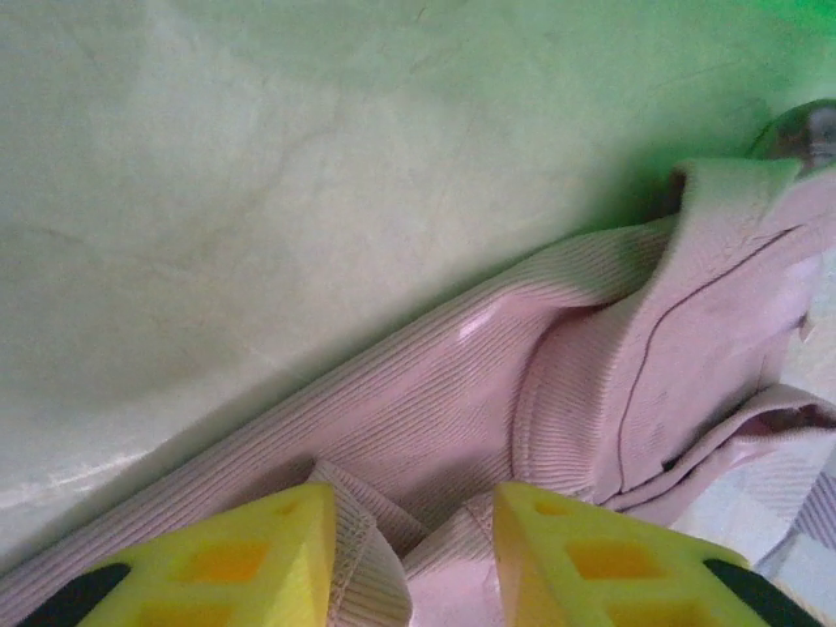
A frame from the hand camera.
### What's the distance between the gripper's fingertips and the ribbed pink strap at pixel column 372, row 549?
I estimate 0.016 m.

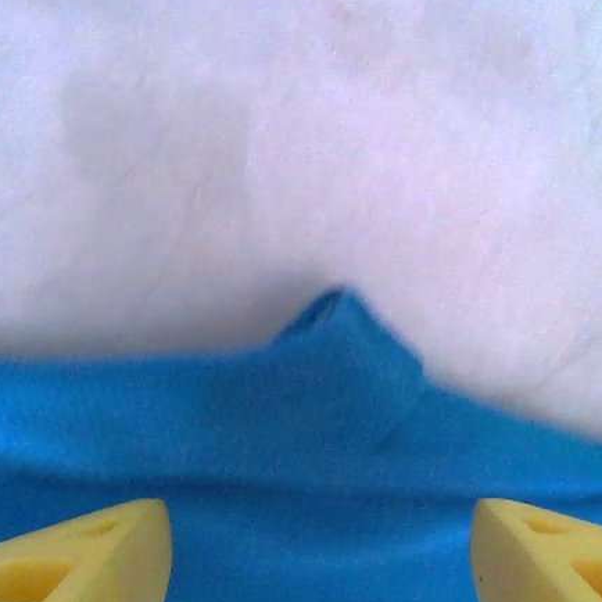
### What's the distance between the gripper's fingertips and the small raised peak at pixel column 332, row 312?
I estimate 0.040 m.

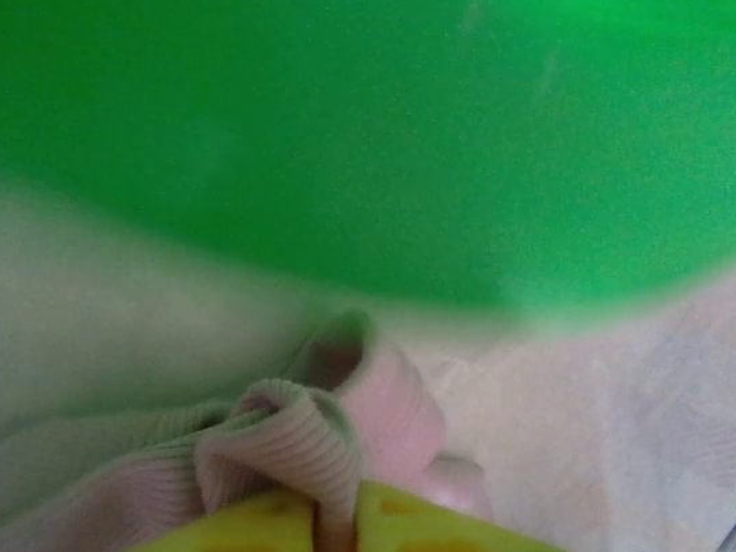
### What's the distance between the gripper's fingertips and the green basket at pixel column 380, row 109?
I estimate 0.098 m.

